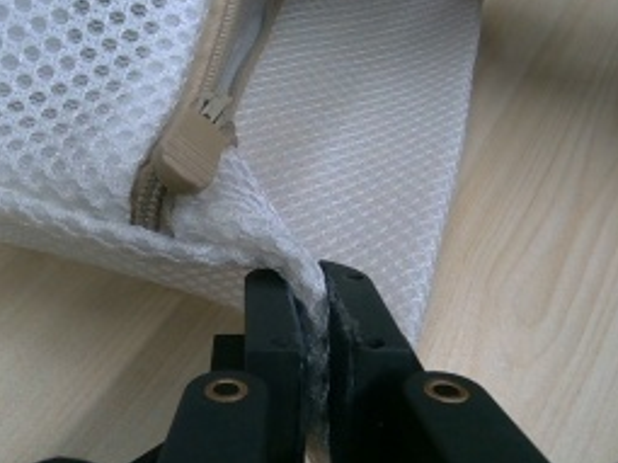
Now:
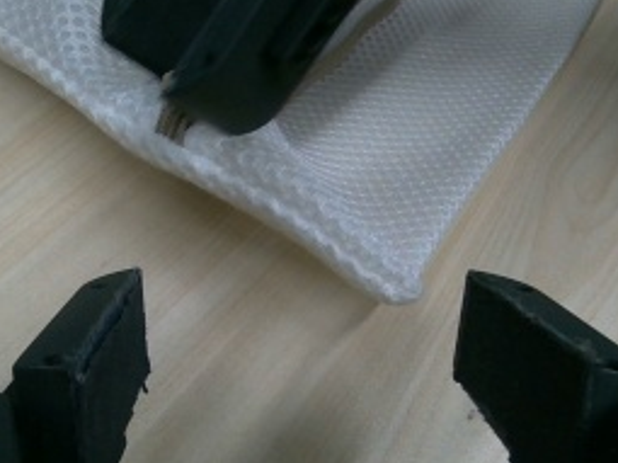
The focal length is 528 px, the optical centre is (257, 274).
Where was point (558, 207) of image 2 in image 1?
[494, 335]
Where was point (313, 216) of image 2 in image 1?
moved
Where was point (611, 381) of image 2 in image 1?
on the gripper
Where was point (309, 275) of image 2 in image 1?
out of view
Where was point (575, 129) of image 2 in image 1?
[514, 224]
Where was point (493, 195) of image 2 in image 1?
[419, 327]
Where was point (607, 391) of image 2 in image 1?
on the gripper
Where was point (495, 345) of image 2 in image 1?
on the gripper
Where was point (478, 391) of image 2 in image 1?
on the gripper
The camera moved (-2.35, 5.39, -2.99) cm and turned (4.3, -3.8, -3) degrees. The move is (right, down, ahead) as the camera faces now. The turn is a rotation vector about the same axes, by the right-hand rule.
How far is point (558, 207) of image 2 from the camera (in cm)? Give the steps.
Same point in image 1: (494, 335)
Lens distortion: small
Without the rotation = (494, 335) rotated by (-4.3, 3.8, 3) degrees = (536, 392)
Shift in y = 392 - 207 = 185 px
Pixels from centre = 392 - 274 = 118 px
Depth = (focal length × move down - pixels from centre × move ahead) / shift = (528 × 5.39 - 118 × (-2.99)) / 185 = (2845.92 - (-352.82)) / 185 = 3198.74 / 185 = 17.3 cm
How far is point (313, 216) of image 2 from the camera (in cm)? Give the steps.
Same point in image 1: it moved, so can't triangulate
Depth by eye ≈ 10.5 cm
